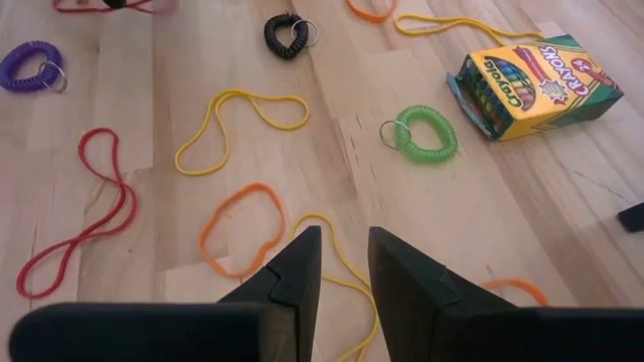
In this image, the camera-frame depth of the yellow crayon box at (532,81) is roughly 25 centimeters.
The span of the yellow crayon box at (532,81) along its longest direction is 11 centimeters.
